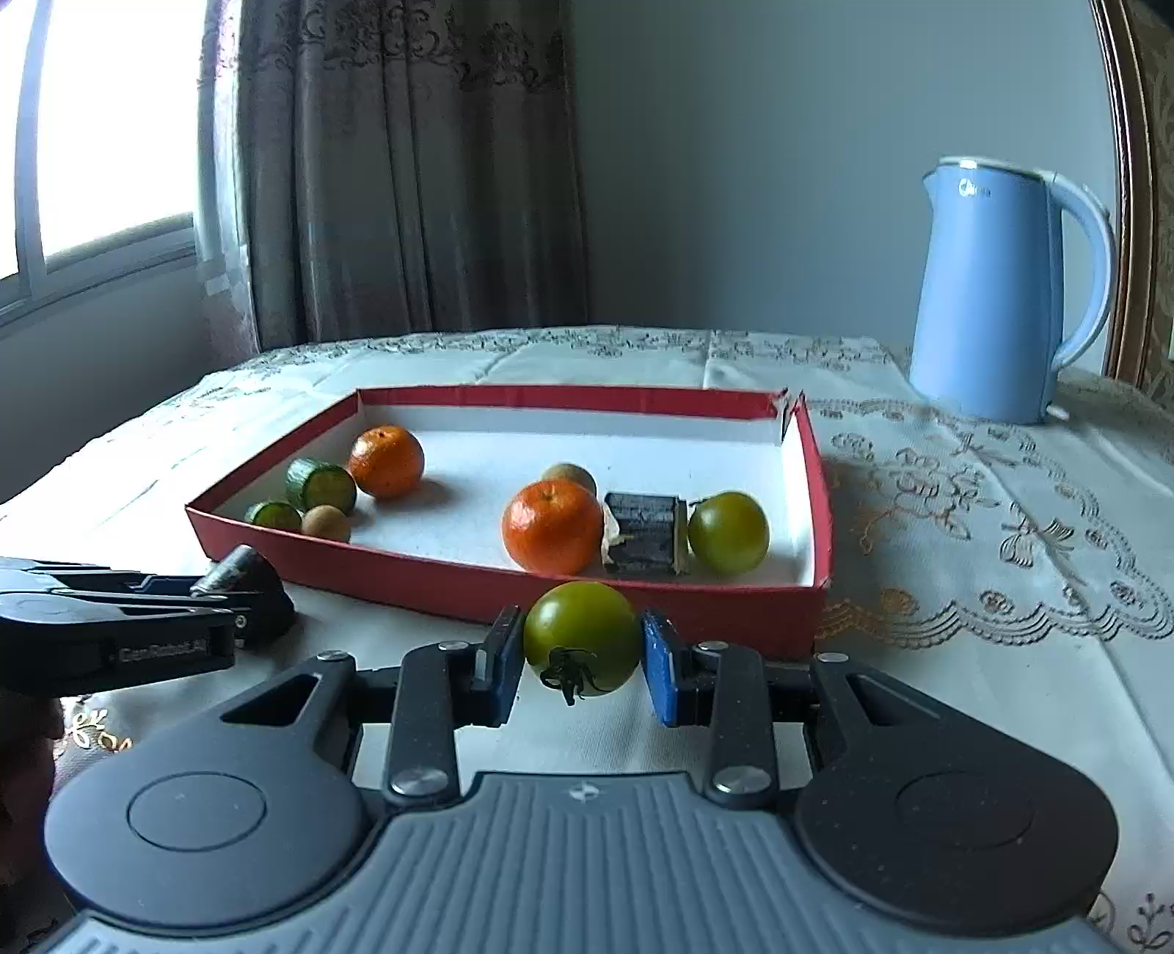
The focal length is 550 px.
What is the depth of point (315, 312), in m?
0.828
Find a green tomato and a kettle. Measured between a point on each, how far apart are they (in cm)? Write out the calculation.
Green tomato: at (582, 635), depth ≈ 12.3 cm
Kettle: at (991, 294), depth ≈ 34.6 cm
Offset in the image plane ≈ 39.7 cm
Depth offset = 34.6 − 12.3 = 22.3 cm
Total distance = √(offset in the image plane² + depth offset²) = √(39.7² + 22.3²) = 45.5 cm
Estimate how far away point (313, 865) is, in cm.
4.0
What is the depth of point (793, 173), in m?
0.967
